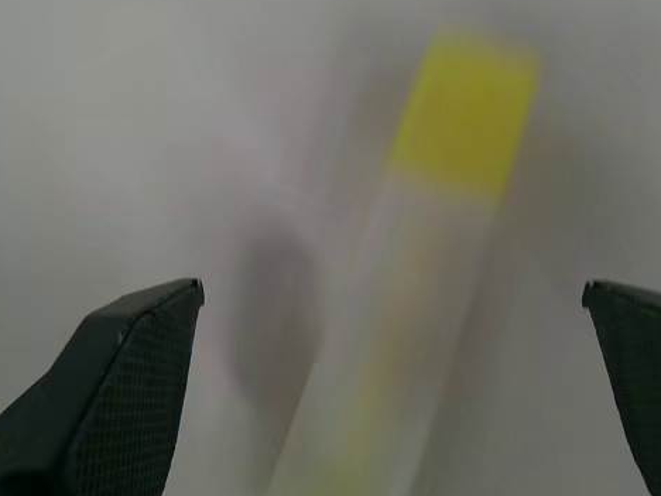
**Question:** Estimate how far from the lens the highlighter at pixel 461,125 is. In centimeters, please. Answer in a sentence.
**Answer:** From where the picture was taken, the highlighter at pixel 461,125 is about 11 cm away.

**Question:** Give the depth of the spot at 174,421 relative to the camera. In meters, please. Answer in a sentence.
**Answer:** The depth of the spot at 174,421 is 0.09 m.

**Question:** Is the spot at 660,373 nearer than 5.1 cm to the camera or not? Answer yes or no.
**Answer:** No

